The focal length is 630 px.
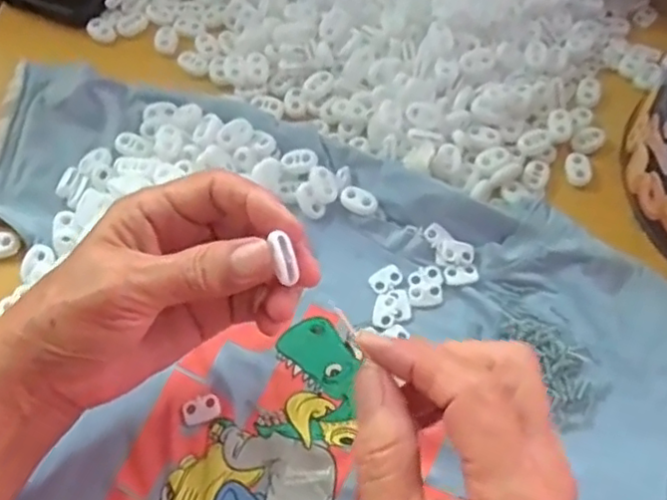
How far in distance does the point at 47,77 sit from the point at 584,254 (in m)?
0.352

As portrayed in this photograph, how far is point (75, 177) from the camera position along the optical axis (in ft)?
1.233

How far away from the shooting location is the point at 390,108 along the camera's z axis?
15.25 inches

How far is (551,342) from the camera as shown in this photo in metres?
0.340

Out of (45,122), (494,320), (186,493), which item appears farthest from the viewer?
(45,122)

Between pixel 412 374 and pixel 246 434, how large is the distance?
0.134 metres

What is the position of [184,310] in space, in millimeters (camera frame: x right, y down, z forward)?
(-68, 28, 290)

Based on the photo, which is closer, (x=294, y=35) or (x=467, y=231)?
(x=467, y=231)

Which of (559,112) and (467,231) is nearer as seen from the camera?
(467,231)

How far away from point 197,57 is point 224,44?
20 mm

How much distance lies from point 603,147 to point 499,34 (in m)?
0.099

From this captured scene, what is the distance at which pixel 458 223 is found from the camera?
1.192 feet

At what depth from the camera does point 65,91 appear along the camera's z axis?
399 millimetres

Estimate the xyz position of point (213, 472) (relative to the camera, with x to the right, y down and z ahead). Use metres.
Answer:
(-0.059, 0.110, 0.312)

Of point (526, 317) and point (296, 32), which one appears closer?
point (526, 317)

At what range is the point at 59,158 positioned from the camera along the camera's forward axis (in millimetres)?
384

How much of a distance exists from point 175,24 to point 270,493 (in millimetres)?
313

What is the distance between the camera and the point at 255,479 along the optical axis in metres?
0.311

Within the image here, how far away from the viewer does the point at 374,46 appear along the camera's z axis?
1.354ft

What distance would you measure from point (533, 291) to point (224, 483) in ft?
0.637

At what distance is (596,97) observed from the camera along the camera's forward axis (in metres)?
0.411

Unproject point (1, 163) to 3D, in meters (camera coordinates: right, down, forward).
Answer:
(-0.201, -0.052, 0.383)

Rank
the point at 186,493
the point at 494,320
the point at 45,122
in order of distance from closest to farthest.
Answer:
the point at 186,493, the point at 494,320, the point at 45,122
